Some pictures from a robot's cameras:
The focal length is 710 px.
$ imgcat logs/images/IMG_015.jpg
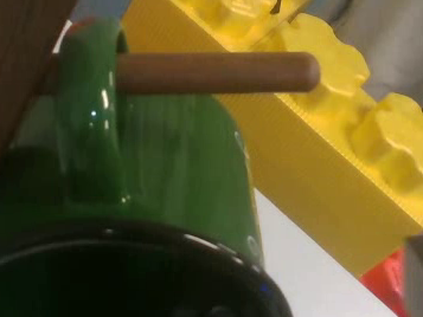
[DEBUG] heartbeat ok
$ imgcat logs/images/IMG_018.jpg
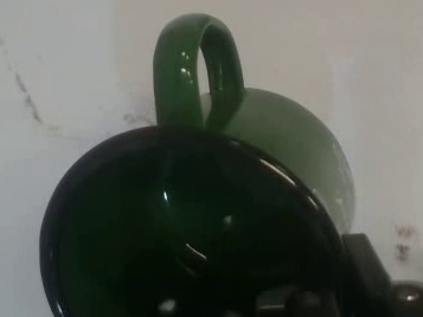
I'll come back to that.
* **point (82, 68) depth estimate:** 0.33 meters
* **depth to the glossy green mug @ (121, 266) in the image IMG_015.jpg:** 0.20 meters
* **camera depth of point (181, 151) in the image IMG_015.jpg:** 0.18 meters
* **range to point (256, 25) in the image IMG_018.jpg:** 0.30 meters
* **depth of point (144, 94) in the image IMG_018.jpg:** 0.32 meters
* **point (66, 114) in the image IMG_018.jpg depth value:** 0.33 meters
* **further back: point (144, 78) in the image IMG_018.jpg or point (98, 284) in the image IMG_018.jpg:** point (144, 78) in the image IMG_018.jpg
